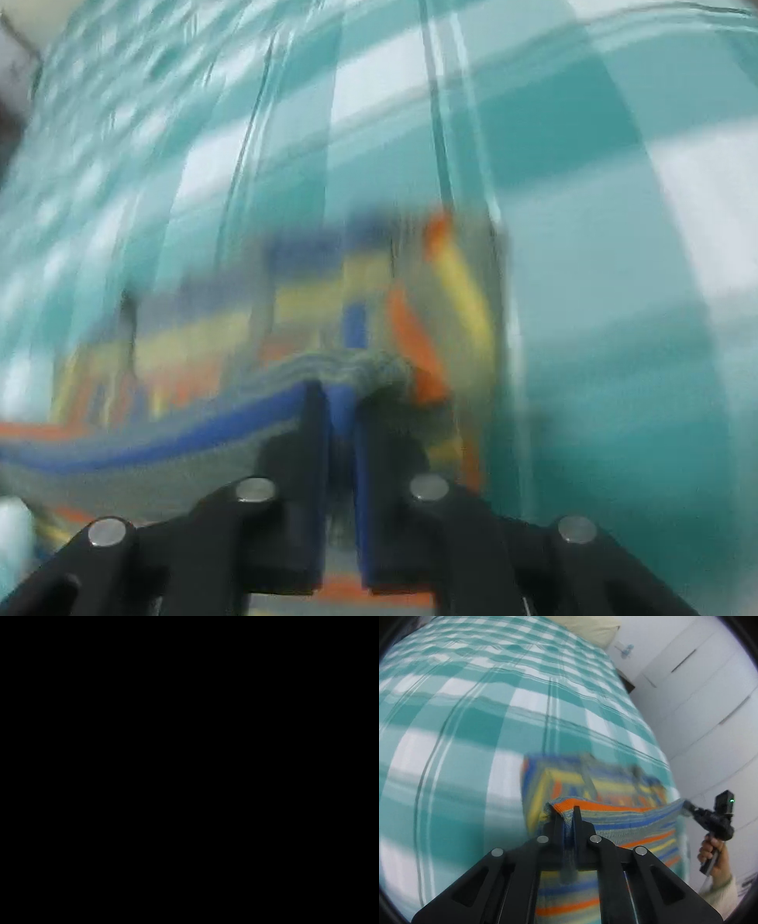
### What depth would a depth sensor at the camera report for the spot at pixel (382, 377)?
13.4 cm.

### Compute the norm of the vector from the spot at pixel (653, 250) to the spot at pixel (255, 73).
39.9 cm.

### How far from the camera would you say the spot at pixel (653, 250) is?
15.5 cm.

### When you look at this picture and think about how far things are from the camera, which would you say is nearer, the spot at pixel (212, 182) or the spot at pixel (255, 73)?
The spot at pixel (212, 182).

